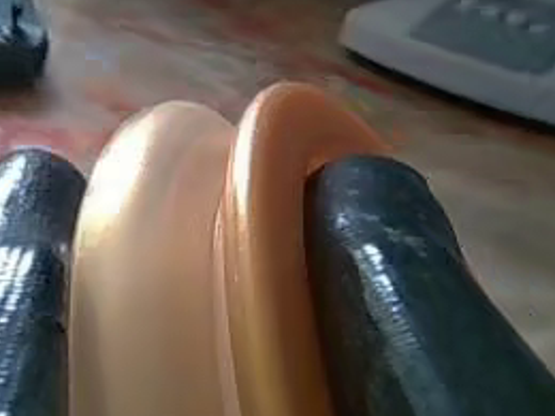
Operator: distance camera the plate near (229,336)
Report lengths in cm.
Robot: ~7.9 cm
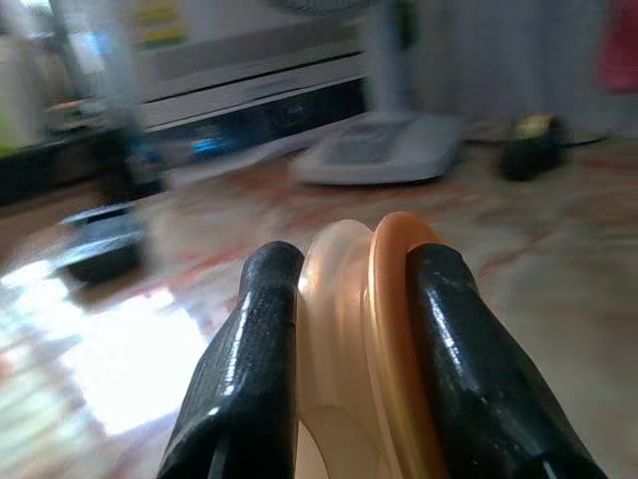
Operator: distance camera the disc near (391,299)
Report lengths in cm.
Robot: ~7.8 cm
